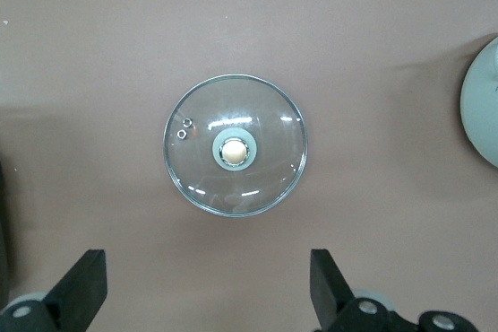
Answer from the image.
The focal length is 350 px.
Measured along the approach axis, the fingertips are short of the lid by thirty-eight centimetres.
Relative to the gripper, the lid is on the right.
